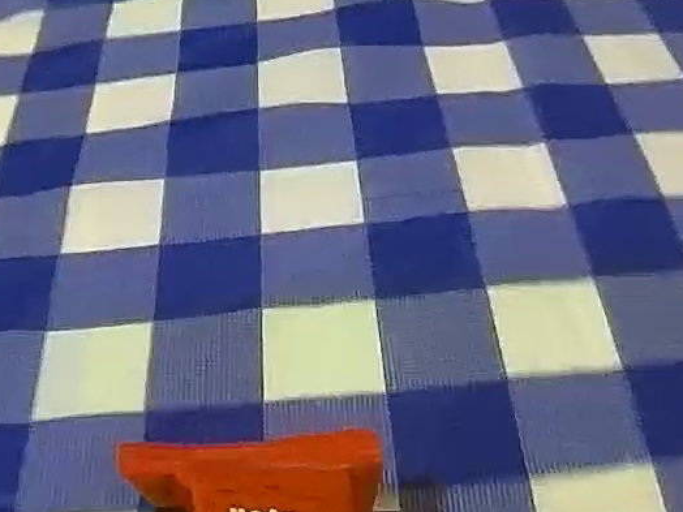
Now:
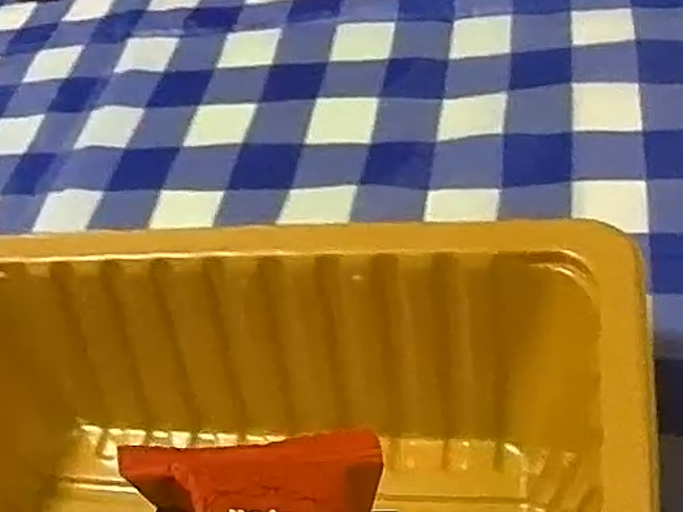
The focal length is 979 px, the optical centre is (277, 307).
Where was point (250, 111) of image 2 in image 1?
out of view
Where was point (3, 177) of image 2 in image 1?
out of view
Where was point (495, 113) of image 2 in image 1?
out of view
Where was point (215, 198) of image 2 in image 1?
out of view
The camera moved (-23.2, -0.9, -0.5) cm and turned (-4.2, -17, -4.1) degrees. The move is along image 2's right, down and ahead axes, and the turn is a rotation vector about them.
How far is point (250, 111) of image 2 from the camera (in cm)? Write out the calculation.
In image 1: out of view, so can't triangulate
Depth ≈ 41.7 cm
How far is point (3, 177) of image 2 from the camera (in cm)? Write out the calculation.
In image 1: out of view, so can't triangulate
Depth ≈ 43.1 cm
